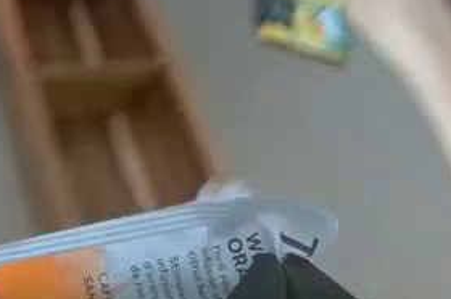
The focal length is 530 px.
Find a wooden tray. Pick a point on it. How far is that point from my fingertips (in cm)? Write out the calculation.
Where the fingertips would meet: pixel (281, 279), depth ≈ 10.9 cm
Wooden tray: pixel (118, 161), depth ≈ 27.0 cm
Ahead = object depth − fingertip depth = 27.0 − 10.9 = 16.1 cm
Right of the fingertips ≈ -6.8 cm
Down from the fingertips ≈ -3.3 cm
Total distance = √(ahead² + right² + down²) = √(16.1² + (-6.8)² + (-3.3)²) = 17.8 cm
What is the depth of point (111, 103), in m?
0.27
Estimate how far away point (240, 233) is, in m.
0.12
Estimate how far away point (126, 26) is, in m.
0.29
